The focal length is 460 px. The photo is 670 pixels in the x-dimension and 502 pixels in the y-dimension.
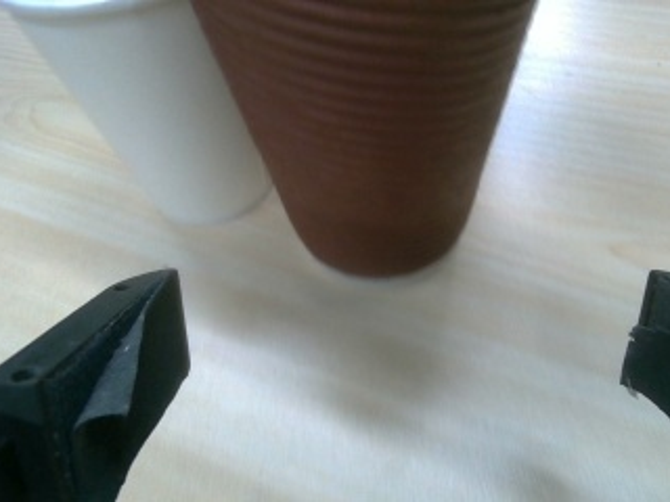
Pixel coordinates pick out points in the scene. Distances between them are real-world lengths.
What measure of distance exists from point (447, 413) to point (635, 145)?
14.7 centimetres

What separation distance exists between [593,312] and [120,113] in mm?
162

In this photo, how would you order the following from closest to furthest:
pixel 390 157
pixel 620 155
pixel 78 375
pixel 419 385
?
pixel 78 375, pixel 390 157, pixel 419 385, pixel 620 155

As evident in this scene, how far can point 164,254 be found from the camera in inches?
7.37

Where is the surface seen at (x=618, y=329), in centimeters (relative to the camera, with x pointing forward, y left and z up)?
(13.8, -9.0, -2.5)

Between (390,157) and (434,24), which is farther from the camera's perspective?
(390,157)

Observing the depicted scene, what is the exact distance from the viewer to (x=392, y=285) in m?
0.162

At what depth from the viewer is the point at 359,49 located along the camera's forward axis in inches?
3.42

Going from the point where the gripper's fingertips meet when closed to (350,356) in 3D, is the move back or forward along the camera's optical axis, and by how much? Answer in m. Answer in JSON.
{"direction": "forward", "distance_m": 0.035}

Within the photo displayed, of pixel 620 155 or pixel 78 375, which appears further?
pixel 620 155

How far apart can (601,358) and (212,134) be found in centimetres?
14.2

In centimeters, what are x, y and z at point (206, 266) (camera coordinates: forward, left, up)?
(18.0, 5.0, -0.6)

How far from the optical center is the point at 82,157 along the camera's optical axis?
0.777ft

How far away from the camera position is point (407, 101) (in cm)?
9.7

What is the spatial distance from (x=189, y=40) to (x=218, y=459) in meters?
0.117

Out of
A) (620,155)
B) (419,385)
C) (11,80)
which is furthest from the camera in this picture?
(11,80)

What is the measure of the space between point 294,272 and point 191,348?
4.4 cm

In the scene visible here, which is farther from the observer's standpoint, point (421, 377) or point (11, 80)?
point (11, 80)

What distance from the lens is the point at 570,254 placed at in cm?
15.8

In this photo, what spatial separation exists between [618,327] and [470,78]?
3.78 inches

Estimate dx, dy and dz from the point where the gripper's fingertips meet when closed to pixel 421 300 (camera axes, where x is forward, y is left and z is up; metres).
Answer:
(0.045, -0.014, -0.008)

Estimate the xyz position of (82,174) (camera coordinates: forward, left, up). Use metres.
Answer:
(0.228, 0.122, 0.037)

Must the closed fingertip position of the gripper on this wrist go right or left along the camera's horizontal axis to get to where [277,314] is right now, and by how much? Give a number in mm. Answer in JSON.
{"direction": "left", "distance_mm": 36}

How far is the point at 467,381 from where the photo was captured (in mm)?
136

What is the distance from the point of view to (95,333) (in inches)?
2.48

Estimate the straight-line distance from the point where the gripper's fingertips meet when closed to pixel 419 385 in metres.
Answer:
0.043

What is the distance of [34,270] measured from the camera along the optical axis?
0.626ft
